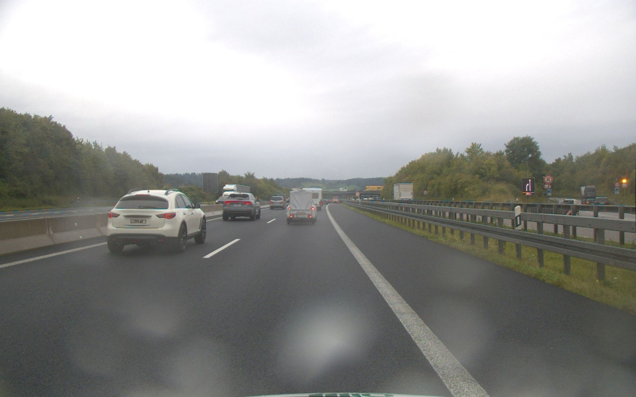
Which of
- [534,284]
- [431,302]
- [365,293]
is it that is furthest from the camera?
[534,284]

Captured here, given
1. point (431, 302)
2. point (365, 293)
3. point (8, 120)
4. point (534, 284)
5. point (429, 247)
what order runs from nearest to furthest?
point (431, 302)
point (365, 293)
point (534, 284)
point (429, 247)
point (8, 120)

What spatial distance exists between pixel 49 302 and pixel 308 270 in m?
4.98

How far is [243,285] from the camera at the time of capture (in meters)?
9.28

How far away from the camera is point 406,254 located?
1456 centimetres

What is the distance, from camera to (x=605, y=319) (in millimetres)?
6917

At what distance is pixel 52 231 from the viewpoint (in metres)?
15.6

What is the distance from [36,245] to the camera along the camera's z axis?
1462 centimetres

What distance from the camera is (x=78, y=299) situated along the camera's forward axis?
7.94 meters

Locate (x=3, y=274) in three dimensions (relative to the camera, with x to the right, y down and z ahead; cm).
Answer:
(-615, 146, 1027)

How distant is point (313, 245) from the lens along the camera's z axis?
1702cm

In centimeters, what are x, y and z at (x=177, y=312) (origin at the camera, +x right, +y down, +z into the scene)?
(-194, 149, 714)

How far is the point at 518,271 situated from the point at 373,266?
306 cm

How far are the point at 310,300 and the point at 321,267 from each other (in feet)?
11.4

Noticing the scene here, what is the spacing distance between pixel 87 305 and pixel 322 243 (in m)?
11.1

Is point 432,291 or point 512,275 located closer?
point 432,291

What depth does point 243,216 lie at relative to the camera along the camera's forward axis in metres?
33.5

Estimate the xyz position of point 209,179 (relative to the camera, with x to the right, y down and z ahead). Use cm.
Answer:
(-988, -133, 4627)

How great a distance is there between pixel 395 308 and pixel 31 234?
1139cm

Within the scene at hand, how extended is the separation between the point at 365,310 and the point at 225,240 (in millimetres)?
11952

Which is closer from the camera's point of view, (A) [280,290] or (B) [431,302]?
(B) [431,302]

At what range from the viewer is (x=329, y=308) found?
7.35 meters

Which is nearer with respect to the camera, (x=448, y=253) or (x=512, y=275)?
(x=512, y=275)
